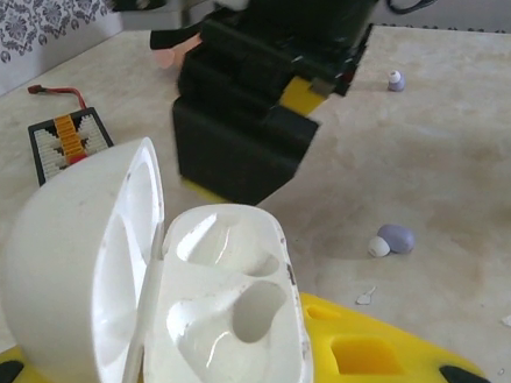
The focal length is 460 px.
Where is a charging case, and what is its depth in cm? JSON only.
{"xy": [111, 298], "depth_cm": 5.5}
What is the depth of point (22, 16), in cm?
58.0
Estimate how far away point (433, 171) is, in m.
0.34
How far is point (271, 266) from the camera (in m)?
0.07
